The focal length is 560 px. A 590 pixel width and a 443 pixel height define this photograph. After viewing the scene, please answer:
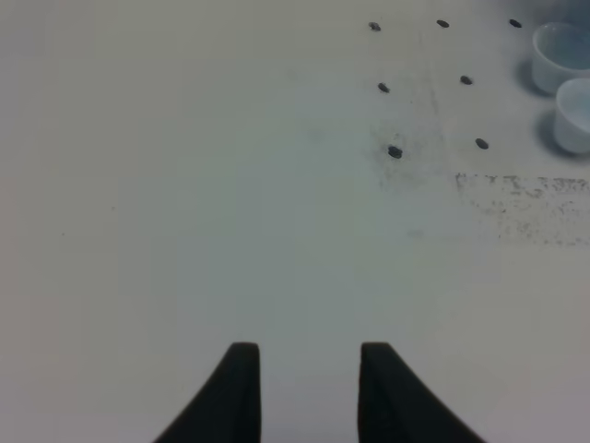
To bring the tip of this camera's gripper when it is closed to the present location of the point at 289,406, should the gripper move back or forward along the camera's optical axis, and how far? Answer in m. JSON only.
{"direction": "forward", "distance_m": 0.205}

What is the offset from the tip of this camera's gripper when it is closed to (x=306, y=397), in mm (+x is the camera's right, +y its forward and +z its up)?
(0, 209, -72)

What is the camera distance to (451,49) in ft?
1.664

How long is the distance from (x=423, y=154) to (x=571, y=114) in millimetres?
118

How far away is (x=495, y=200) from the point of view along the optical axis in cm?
42.2

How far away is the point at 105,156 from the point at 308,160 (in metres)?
0.151

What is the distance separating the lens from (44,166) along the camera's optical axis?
40.7 centimetres

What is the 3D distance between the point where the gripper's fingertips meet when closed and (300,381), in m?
0.223

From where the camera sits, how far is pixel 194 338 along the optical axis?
0.347 meters

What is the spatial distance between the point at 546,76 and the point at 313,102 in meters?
0.193

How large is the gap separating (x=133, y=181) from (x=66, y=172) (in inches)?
1.87

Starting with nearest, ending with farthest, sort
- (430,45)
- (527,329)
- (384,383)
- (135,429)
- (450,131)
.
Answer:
(384,383), (135,429), (527,329), (450,131), (430,45)

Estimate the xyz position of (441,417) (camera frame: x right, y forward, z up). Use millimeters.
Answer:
(22, 89, -30)

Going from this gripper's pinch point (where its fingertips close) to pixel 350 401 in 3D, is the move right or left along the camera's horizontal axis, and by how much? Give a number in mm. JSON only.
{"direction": "right", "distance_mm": 27}

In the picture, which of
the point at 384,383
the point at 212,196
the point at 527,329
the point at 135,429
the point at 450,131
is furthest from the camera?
the point at 450,131

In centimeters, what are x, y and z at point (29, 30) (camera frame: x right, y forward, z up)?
(-23.1, 48.0, 16.5)

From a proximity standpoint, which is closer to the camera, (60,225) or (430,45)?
(60,225)

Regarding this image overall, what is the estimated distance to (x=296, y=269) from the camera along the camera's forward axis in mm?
379

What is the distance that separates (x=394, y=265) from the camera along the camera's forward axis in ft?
1.268

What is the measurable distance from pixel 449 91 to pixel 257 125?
16.8cm

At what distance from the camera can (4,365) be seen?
0.329 metres

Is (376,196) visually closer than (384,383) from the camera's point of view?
No

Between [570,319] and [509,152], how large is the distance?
0.464ft

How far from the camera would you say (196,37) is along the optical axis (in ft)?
1.611

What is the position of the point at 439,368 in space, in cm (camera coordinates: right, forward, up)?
(8.6, 34.9, -8.9)

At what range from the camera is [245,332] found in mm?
351

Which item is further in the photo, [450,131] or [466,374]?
[450,131]
